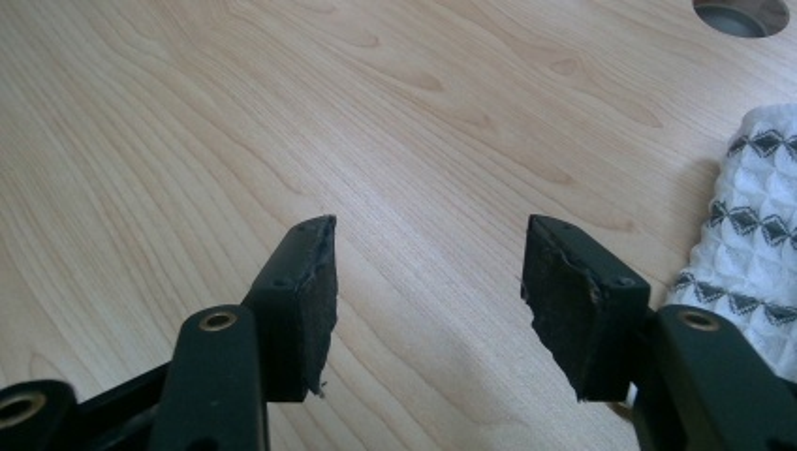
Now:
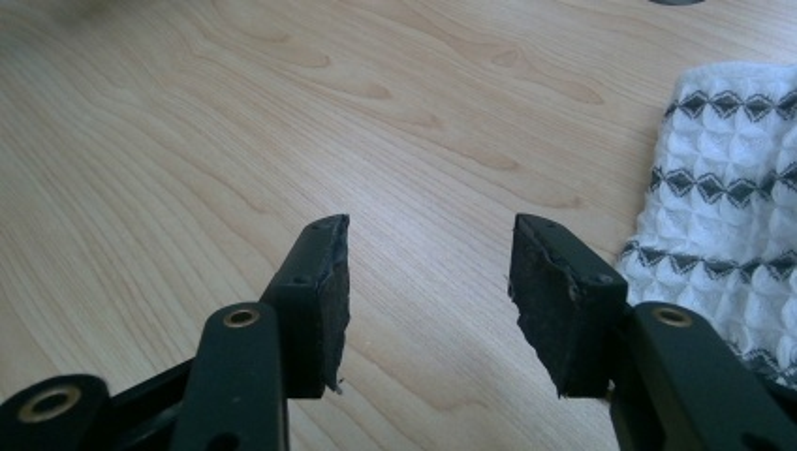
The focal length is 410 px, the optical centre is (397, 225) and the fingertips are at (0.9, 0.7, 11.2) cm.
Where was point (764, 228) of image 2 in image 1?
out of view
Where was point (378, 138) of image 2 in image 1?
[427, 131]
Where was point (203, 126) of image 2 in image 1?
[237, 92]
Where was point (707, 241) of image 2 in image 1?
[766, 284]
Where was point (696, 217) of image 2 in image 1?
[757, 258]
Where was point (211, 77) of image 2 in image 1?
[248, 41]
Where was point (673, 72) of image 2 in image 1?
[735, 105]
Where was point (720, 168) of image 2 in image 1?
[787, 211]
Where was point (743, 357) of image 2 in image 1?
out of view
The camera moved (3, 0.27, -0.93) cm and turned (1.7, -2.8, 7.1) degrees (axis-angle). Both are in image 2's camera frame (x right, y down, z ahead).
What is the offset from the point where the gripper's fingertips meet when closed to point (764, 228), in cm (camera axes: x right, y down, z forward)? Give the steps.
In image 1: out of view, so can't triangulate
Depth: about 14.2 cm
Right of the camera: about 12.9 cm
Down from the camera: about 0.1 cm
From the fingertips = (right, down, depth) - fingertips = (12.9, 0.1, 14.2) - (0.9, 0.7, 11.2) = (12.0, -0.6, 3.0) cm
Between the fingers? no
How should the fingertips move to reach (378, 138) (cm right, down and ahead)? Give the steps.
In image 1: (427, 131)
Lens distortion: small
Corrected for the turn = (427, 131) rotated by (-1.7, 2.8, -7.1) degrees = (436, 139)
Parallax in x = 436 - 378 = 58 px
Pixels from centre = 436 - 397 = 39 px
Depth = (focal length * move right - pixels from centre * move ahead) / parallax = (410 * 3 - 39 * (-0.93)) / 58 = (1230 - (-36.27)) / 58 = 1266.27 / 58 = 21.8 cm
Right of the camera = (x - centre x) * depth / focal length = (378 - 397) * 21.8 / 410 = -1.0 cm
Down from the camera = (y - centre y) * depth / focal length = (138 - 225) * 21.8 / 410 = -4.6 cm
From the fingertips = (right, down, depth) - fingertips = (-1.0, -4.6, 21.8) - (0.9, 0.7, 11.2) = (-1.9, -5.3, 10.6) cm
Between the fingers? no
